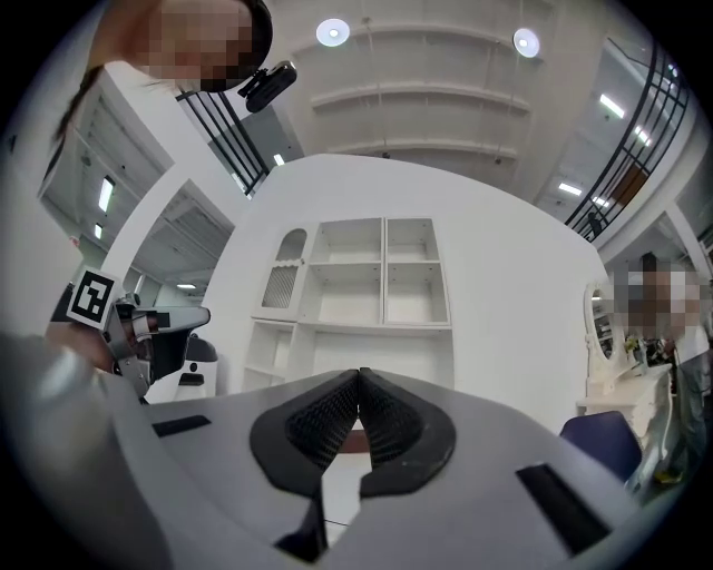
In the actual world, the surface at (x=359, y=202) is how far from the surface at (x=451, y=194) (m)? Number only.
0.82

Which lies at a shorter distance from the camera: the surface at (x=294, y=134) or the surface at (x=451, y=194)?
surface at (x=451, y=194)

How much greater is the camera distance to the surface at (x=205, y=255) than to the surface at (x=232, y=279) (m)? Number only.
1.33

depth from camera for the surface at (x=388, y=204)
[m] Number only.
1.29

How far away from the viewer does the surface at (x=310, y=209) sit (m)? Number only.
1.43

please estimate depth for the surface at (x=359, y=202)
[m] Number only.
1.36

